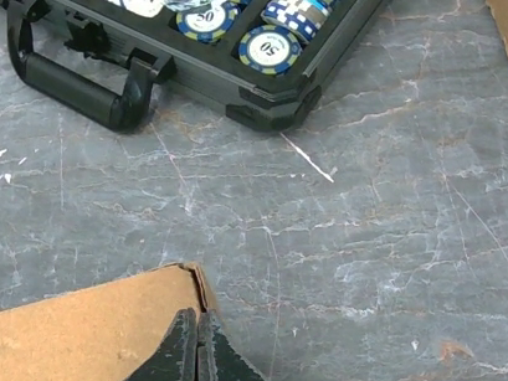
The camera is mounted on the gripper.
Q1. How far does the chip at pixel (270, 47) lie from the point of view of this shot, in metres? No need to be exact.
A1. 0.36 metres.

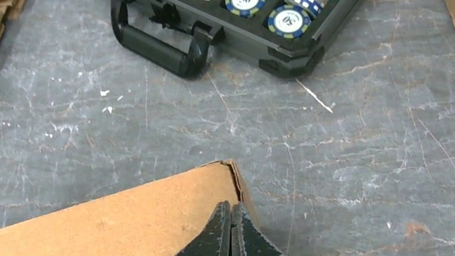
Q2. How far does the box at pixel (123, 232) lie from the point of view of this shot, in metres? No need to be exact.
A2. 0.17 metres.

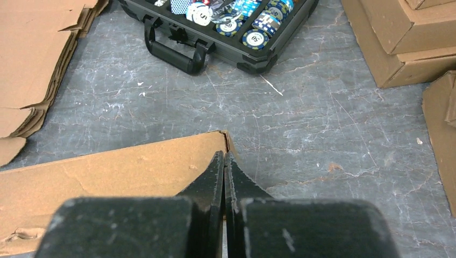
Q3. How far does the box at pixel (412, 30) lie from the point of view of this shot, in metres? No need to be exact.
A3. 0.27 metres.

